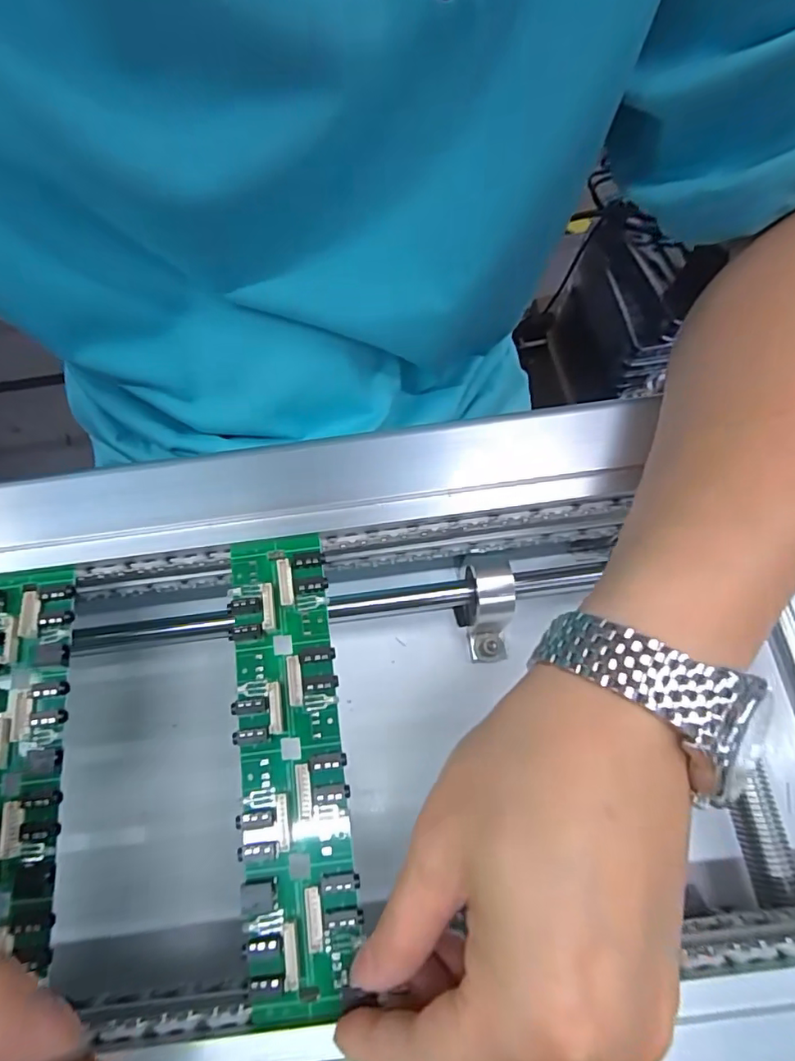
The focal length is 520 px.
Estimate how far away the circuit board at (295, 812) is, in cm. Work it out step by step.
Endpoints: (280, 537), (308, 1025)
True span ~ 19.8 cm
Span in the image = sqrt((308 - 280)**2 + (1025 - 537)**2) = 489 px
Depth = focal length * true span / span in the image = 520 * 19.8 / 489 = 21.1 cm
